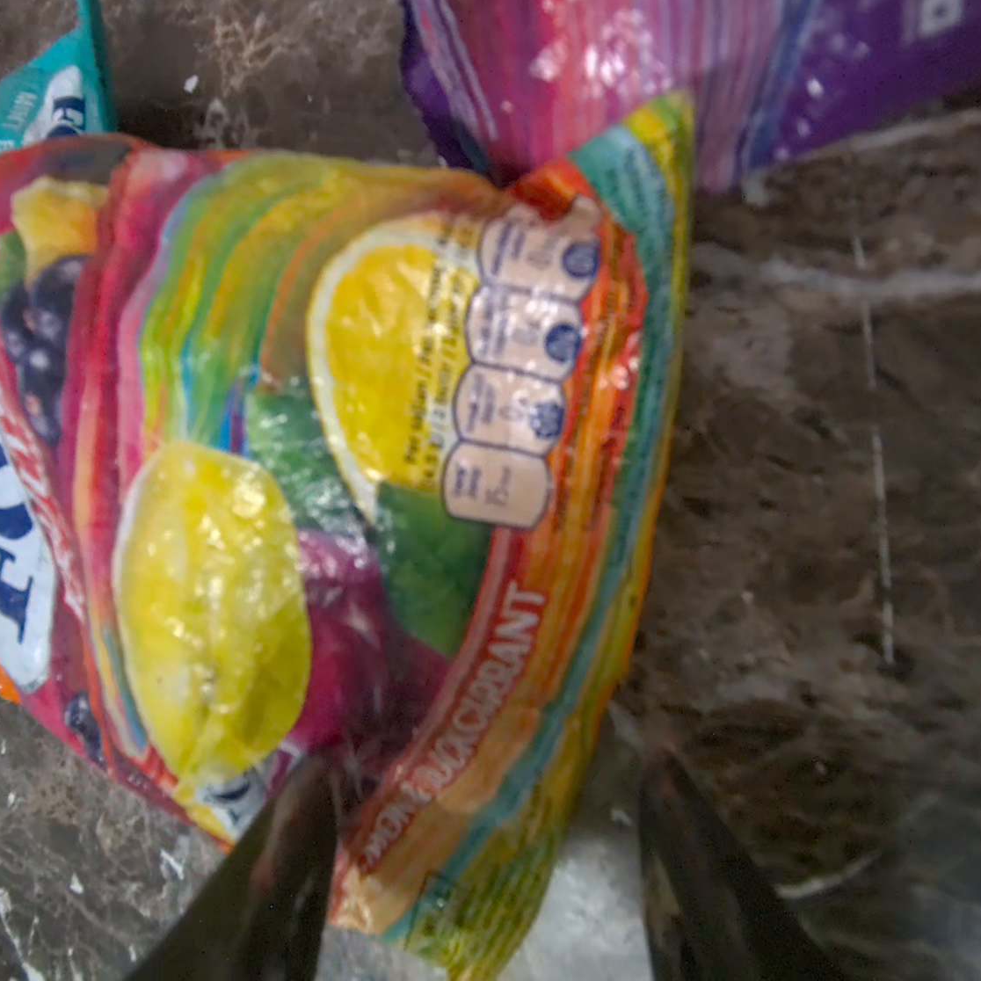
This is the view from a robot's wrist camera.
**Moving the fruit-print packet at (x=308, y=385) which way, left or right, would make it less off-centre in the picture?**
right

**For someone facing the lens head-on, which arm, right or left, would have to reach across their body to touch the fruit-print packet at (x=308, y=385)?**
left

